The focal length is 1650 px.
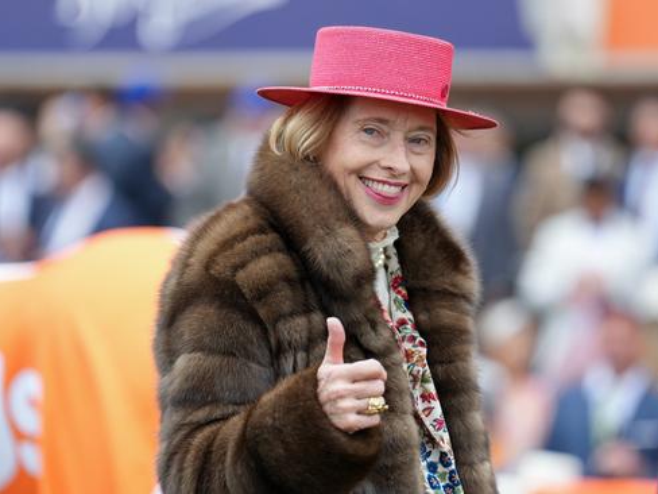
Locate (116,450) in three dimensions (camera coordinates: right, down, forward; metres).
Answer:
(-0.61, 0.59, 4.77)

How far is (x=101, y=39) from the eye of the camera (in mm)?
15686

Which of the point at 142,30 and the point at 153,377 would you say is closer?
the point at 153,377

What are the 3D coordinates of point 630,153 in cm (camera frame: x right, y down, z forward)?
(244, -76, 1334)

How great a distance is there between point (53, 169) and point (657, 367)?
4.73 m

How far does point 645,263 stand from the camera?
425 inches

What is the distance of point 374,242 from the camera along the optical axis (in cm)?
401

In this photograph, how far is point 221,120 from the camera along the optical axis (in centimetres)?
1616

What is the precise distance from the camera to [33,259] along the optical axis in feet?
35.3

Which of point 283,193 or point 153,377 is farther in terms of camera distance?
point 153,377

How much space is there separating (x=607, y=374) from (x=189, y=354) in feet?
17.7

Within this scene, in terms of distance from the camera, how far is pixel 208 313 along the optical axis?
3627mm

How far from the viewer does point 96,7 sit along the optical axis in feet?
51.2

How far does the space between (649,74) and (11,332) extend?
10.4m

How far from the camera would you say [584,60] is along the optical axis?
14.5m

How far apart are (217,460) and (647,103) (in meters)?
8.69

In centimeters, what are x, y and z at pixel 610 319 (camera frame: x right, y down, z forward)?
(151, 39, 886)

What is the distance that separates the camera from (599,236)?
10.8 metres

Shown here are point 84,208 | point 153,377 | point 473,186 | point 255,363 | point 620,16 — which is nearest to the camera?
point 255,363

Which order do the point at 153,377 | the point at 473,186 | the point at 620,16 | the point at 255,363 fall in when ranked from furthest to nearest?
the point at 620,16
the point at 473,186
the point at 153,377
the point at 255,363

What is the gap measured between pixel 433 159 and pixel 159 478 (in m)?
1.01

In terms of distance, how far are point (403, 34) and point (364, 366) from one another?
0.90 m
